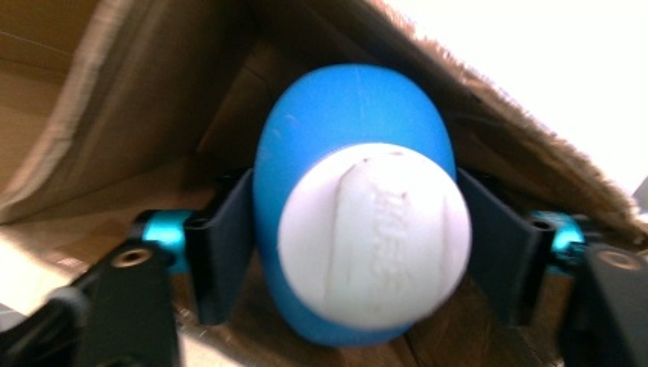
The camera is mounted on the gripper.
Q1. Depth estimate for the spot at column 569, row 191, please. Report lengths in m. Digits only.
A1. 0.080

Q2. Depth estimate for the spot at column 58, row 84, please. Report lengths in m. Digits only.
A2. 0.183

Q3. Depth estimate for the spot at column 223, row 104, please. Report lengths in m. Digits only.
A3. 0.234

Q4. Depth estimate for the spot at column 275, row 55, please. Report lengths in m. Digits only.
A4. 0.229

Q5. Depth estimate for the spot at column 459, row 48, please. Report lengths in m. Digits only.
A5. 0.235

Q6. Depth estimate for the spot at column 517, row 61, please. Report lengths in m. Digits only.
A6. 0.238

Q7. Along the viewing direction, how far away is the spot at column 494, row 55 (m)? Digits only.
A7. 0.237

